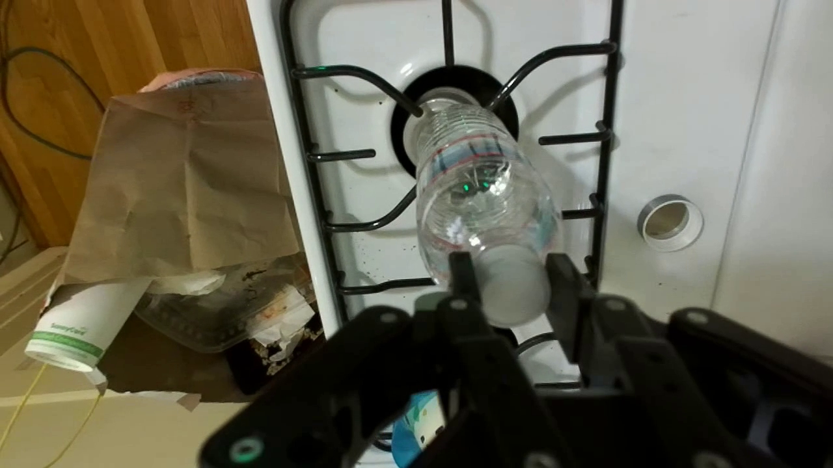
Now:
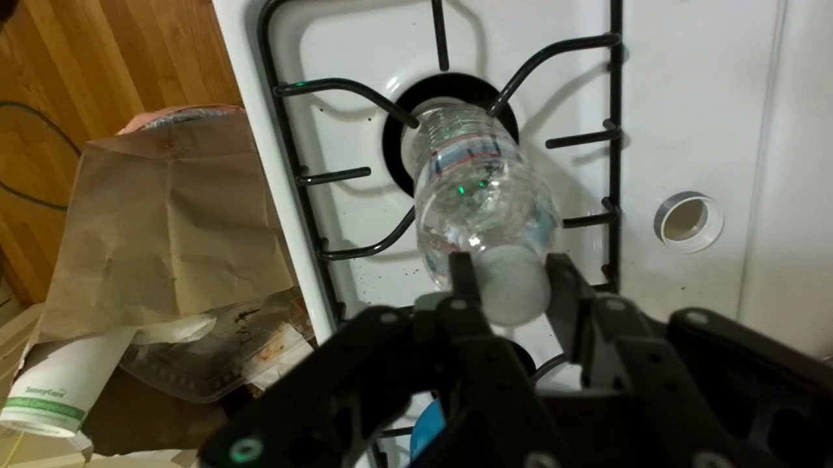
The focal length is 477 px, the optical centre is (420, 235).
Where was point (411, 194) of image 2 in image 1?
[413, 176]
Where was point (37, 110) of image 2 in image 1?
[61, 58]
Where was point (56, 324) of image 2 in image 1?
[80, 268]
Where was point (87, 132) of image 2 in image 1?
[108, 83]
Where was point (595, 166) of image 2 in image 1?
[586, 163]
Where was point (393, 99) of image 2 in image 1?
[402, 88]
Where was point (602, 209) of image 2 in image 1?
[589, 204]
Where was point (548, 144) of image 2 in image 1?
[543, 140]
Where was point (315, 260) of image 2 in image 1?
[321, 232]
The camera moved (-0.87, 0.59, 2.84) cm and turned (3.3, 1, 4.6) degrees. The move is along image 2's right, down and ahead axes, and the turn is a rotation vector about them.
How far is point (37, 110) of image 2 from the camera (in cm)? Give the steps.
Match in image 1: (61, 58)
Lens distortion: small
With the camera's turn undone = (61, 58) rotated by (-3.3, -1, -4.6) degrees = (42, 116)
Shift in y = 116 − 110 = 6 px, too small to triangulate
Estimated depth ≈ 125.1 cm
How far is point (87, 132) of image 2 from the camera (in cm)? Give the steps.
Match in image 1: (108, 83)
Lens distortion: small
With the camera's turn undone = (108, 83) rotated by (-3.3, -1, -4.6) degrees = (91, 137)
Shift in y = 137 − 132 = 5 px, too small to triangulate
Estimated depth ≈ 127.3 cm
